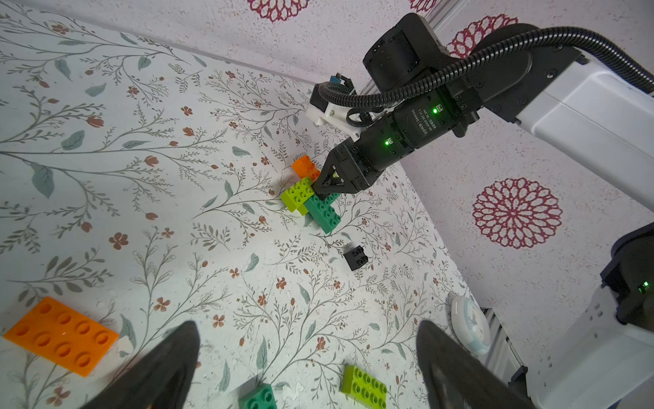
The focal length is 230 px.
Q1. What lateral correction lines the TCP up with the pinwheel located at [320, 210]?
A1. About 0.6 inches right.

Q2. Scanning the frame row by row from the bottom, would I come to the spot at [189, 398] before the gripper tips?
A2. Yes.

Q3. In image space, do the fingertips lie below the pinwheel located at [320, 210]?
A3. Yes.

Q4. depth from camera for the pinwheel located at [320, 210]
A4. About 15.2 inches.

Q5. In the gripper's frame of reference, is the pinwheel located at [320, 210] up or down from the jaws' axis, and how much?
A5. You'd move 3.8 inches down.

